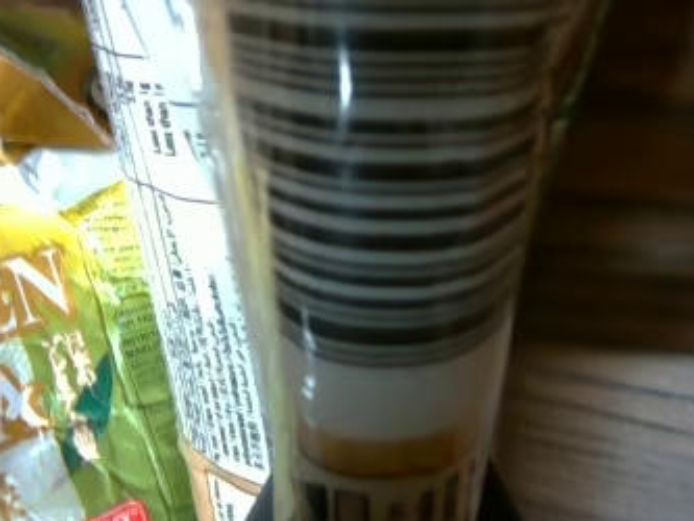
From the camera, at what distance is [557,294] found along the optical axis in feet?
0.315

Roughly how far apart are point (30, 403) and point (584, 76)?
10.2cm

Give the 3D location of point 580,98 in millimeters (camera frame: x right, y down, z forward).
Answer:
(29, -20, 81)

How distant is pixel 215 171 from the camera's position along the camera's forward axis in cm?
7.1

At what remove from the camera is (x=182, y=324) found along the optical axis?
3.59 inches

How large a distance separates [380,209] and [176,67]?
0.115ft

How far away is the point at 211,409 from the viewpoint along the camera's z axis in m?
0.097

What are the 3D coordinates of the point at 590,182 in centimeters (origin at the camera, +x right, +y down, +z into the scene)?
(3.1, -1.0, 8.5)

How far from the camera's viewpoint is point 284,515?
6.2 centimetres

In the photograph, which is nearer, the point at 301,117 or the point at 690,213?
the point at 301,117

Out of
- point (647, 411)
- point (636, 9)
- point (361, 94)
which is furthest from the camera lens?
point (647, 411)

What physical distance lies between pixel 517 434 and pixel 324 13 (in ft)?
0.293

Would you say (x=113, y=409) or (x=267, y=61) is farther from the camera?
(x=113, y=409)

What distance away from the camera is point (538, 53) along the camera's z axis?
0.153ft

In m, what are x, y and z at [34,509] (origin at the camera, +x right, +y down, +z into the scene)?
(-0.054, 0.043, 0.122)

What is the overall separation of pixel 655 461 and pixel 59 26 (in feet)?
0.391

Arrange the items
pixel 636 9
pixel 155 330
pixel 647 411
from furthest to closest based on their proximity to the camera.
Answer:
pixel 155 330 → pixel 647 411 → pixel 636 9

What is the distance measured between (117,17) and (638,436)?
9.0 centimetres

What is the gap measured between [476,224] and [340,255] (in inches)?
0.40

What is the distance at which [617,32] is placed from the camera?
7.5 centimetres

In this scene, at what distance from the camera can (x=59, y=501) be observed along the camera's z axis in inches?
4.88

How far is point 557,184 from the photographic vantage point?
8.8 cm

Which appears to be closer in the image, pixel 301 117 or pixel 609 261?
pixel 301 117
